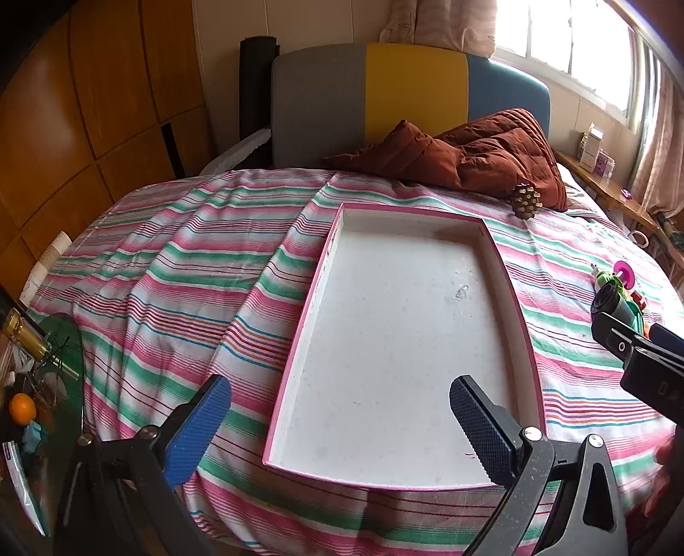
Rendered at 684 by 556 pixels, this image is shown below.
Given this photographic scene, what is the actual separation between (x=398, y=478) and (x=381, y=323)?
5.18 inches

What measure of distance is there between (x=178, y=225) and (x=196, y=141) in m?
1.040

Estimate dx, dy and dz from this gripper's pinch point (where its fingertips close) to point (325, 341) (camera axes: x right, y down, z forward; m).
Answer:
(-0.012, 0.001, 0.091)

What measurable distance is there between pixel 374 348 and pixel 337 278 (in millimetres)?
89

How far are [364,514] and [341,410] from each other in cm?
8.0

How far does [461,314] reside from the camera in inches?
9.13

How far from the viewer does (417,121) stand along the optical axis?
75.6 centimetres

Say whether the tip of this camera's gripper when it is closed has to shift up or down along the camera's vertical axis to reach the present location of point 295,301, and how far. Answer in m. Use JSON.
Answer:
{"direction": "up", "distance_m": 0.032}

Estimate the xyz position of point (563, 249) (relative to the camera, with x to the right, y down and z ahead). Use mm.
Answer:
(376, -83, 317)

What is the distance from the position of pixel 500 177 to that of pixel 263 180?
0.453 meters

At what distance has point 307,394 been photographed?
0.189m

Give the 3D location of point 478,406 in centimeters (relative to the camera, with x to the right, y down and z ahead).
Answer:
(5.1, 4.0, 8.2)

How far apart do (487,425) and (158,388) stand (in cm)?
25.0

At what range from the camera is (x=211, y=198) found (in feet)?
1.400

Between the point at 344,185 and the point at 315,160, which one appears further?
the point at 315,160

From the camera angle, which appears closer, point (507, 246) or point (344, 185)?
point (507, 246)

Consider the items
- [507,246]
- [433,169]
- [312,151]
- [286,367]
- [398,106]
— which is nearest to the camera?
[286,367]

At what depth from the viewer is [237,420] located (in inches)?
6.98

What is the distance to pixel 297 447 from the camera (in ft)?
0.532

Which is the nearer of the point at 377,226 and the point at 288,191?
the point at 377,226

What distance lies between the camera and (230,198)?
0.419 m

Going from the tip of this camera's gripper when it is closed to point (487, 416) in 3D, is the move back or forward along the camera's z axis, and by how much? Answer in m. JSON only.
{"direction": "back", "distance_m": 0.055}

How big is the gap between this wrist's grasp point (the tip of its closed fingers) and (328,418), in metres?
0.070

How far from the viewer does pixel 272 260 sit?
28.0 cm

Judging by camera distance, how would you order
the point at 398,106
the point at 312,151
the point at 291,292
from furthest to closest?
the point at 312,151 → the point at 398,106 → the point at 291,292

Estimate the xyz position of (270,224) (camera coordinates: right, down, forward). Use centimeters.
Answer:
(-9.8, -10.5, 35.3)

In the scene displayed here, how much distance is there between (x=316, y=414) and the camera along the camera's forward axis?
17.9 centimetres
